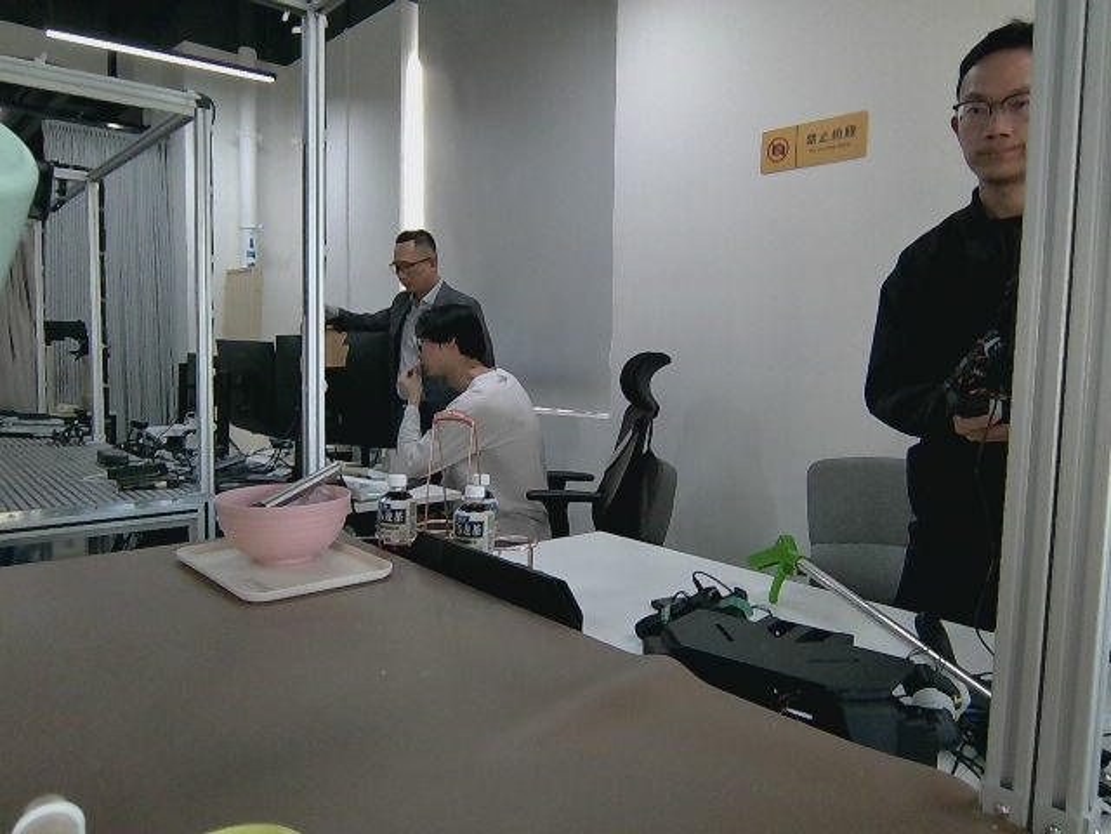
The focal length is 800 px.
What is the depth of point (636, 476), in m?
2.736
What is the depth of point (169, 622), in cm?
93.9
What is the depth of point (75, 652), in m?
0.845
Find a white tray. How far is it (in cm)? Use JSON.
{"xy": [344, 563], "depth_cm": 118.8}
